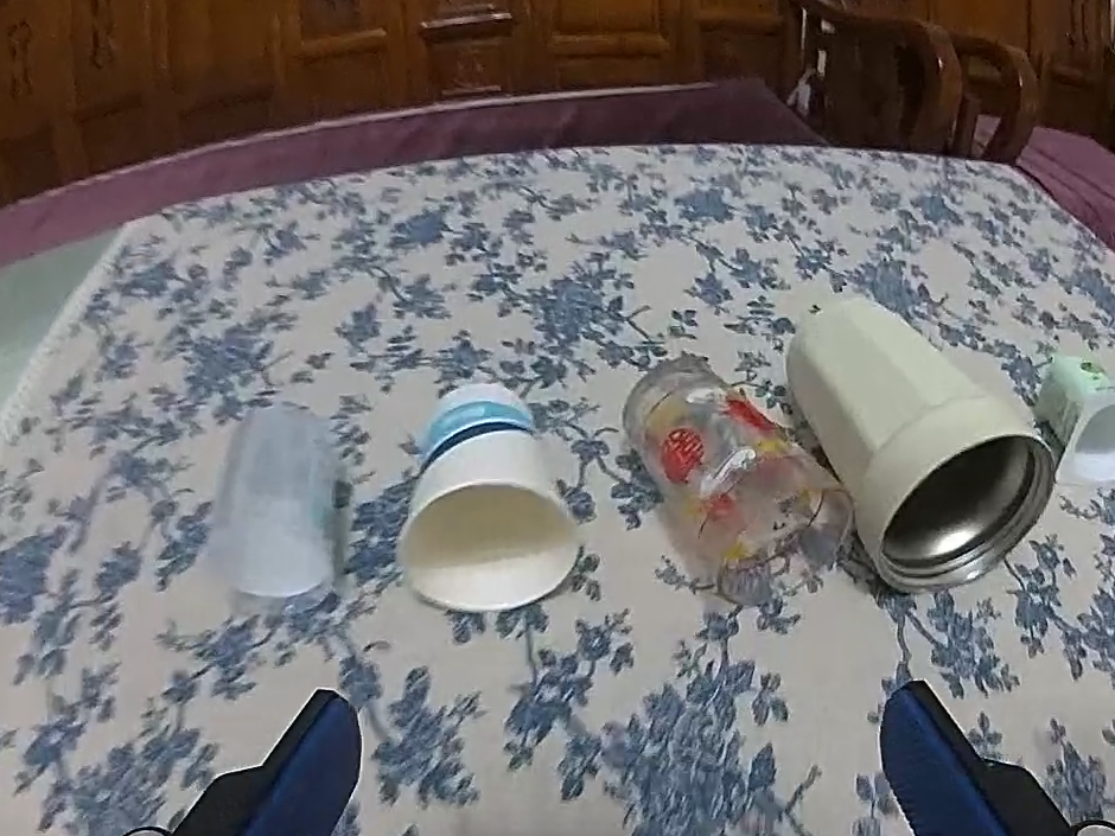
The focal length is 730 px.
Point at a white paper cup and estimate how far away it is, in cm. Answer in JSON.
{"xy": [489, 498], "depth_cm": 27.2}
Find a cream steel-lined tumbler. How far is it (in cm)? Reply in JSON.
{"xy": [922, 445], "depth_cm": 26.7}
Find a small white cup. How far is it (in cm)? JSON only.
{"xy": [1098, 421], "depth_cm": 34.2}
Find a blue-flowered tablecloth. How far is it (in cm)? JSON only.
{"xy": [625, 818], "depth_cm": 24.6}
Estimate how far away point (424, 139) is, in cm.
97.6
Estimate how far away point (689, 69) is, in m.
1.17
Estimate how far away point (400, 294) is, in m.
0.47
